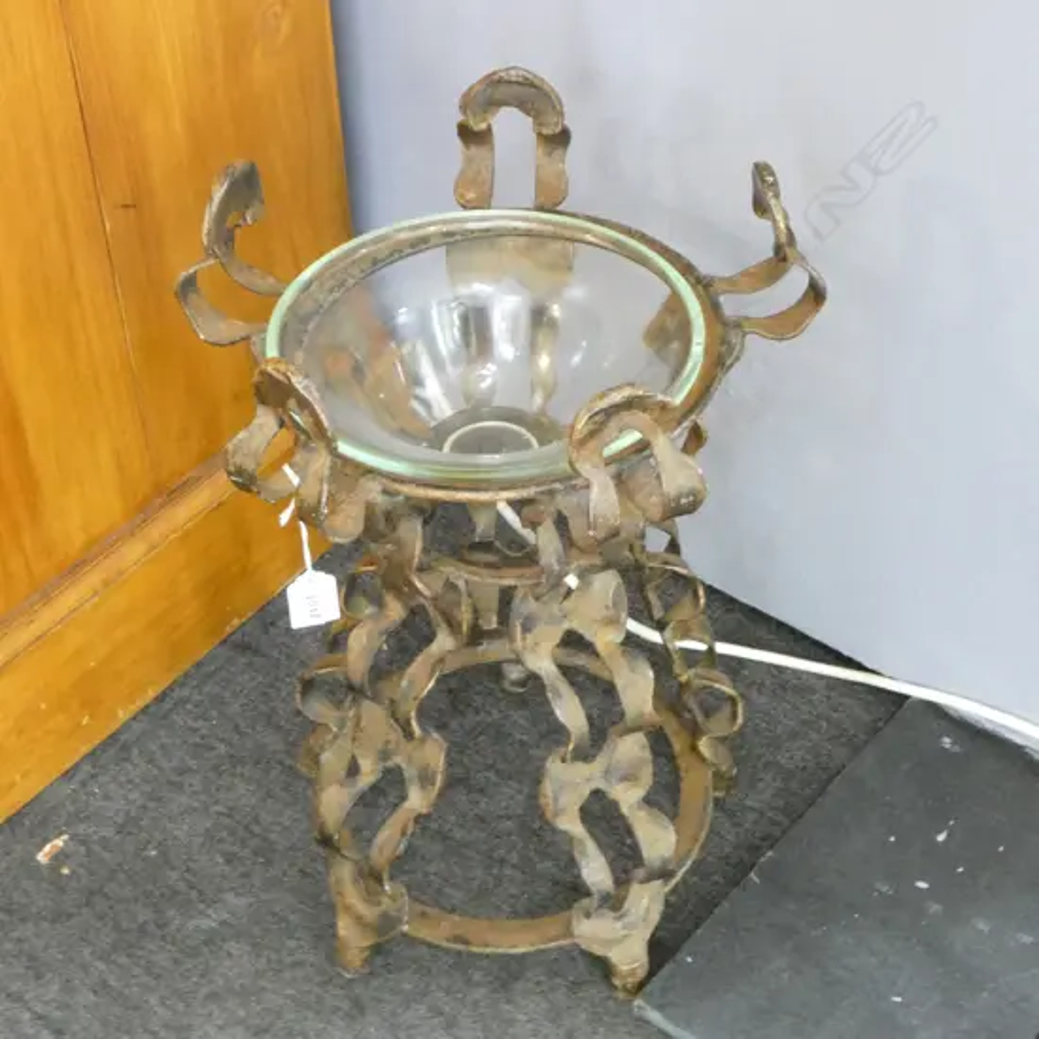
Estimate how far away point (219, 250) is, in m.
1.517
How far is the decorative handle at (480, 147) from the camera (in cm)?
162.3
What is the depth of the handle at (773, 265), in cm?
158.1
